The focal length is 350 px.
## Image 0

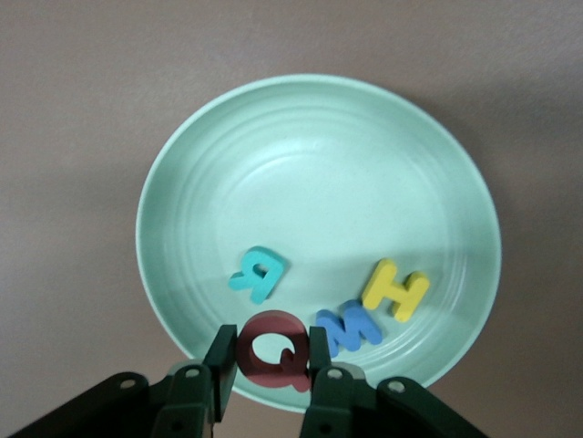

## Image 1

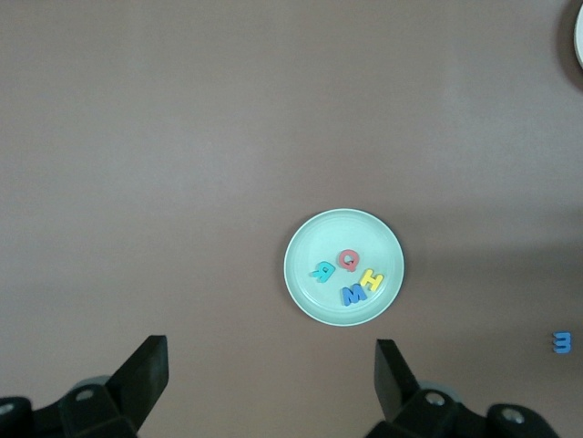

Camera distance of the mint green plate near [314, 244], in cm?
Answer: 60.5 centimeters.
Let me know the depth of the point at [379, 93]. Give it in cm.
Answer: 58.0 centimeters.
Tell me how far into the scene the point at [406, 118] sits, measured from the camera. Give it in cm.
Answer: 58.2 centimeters.
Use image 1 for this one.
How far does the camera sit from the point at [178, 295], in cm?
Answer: 63.1 centimeters.
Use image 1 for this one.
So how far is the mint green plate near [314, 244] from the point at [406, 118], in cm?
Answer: 26.1 centimeters.
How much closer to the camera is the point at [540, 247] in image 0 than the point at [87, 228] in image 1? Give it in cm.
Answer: 42.8 centimeters.
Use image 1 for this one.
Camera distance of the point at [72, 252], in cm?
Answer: 62.9 centimeters.
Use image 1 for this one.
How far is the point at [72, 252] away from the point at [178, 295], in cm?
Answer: 20.4 centimeters.
